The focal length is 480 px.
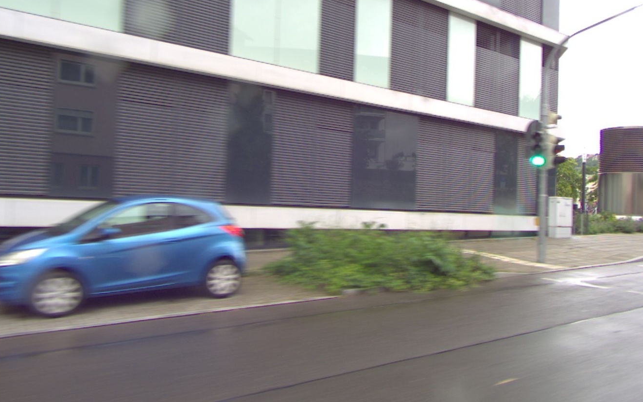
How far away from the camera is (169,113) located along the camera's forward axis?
11.1 meters

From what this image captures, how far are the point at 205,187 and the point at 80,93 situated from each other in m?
3.51

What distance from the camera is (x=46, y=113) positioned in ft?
31.6

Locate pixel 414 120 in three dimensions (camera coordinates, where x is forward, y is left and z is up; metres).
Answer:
(15.78, -3.00, 2.51)

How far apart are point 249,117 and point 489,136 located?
9978 mm

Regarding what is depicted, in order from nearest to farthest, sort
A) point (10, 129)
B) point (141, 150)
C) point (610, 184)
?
1. point (10, 129)
2. point (141, 150)
3. point (610, 184)

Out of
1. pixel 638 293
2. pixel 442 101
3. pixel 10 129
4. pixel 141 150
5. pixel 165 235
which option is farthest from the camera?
pixel 442 101

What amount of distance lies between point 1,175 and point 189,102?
14.1 ft

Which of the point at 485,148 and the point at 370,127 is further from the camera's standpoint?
the point at 485,148

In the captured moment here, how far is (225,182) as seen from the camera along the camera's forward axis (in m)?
12.0

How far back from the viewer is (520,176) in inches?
760

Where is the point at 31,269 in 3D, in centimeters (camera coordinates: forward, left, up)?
(554, 350, -80)

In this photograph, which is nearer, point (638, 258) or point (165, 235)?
point (165, 235)

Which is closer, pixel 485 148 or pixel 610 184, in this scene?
pixel 485 148

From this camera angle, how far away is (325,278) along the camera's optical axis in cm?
810

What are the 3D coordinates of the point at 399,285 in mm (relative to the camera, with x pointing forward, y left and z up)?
(8326, -1319, -1383)

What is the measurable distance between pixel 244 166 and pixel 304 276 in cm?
461

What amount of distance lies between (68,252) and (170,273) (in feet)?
4.57

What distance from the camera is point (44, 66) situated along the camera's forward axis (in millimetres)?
9502

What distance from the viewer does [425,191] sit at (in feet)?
53.2

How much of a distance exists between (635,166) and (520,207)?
12742 mm

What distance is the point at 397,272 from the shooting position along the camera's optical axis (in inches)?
340

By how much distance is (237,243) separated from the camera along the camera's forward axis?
7.37 metres
